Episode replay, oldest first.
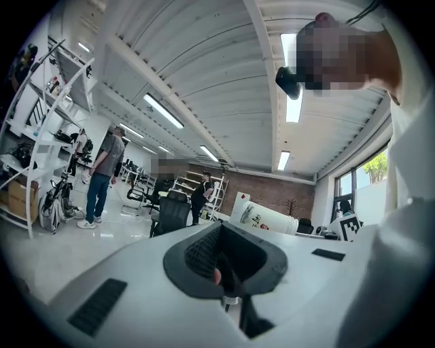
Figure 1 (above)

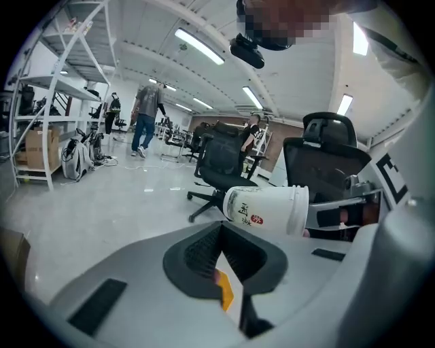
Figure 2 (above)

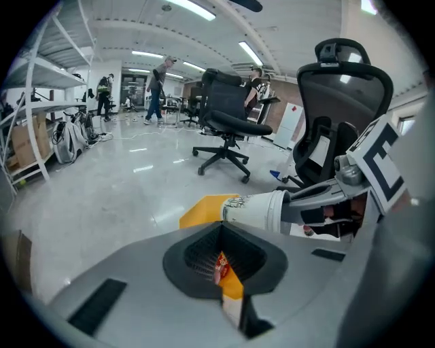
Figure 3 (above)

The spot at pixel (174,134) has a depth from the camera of 1.7 metres.
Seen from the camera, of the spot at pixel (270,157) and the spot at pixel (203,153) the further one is the spot at pixel (270,157).
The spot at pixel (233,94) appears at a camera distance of 1.0 metres.
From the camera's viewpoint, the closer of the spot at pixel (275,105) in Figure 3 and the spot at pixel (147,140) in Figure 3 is the spot at pixel (147,140) in Figure 3.
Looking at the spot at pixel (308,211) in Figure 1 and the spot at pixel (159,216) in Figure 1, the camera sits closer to the spot at pixel (159,216) in Figure 1.
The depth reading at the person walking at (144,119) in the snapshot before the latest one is 1.6 metres.
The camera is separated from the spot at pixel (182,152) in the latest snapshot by 1.1 metres.
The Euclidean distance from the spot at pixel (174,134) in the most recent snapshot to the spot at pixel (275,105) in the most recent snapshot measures 4.0 metres.
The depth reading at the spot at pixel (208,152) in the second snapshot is 1.2 metres.
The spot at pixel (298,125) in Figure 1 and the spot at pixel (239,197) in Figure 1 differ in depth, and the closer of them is the spot at pixel (298,125) in Figure 1.
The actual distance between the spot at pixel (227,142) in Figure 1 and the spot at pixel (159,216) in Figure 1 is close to 2.9 metres.
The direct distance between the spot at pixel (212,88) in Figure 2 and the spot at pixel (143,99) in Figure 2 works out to 3.1 metres.
